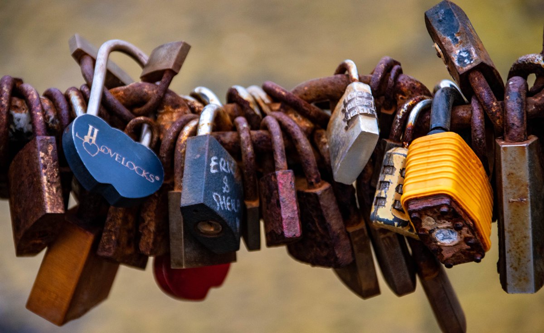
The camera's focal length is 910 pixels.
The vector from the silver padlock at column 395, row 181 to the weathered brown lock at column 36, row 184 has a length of fifteen centimetres.
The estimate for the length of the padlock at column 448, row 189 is seven centimetres.
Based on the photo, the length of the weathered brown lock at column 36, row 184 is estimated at seven centimetres.
